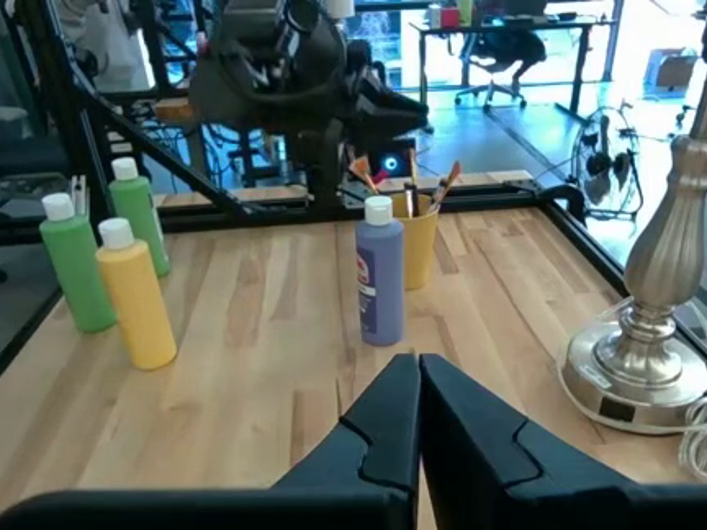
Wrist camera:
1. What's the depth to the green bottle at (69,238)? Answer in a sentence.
The camera sees the green bottle at (69,238) at a depth of 57.0 centimeters.
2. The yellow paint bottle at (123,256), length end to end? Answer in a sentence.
In real life, the yellow paint bottle at (123,256) is about 16.3 centimeters long.
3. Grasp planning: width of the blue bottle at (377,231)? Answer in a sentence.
To fit around the blue bottle at (377,231), the fingers should spread 4.6 centimeters.
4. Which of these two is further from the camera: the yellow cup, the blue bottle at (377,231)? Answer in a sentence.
In this photo, of the yellow cup and the blue bottle at (377,231), the more distant one is the yellow cup.
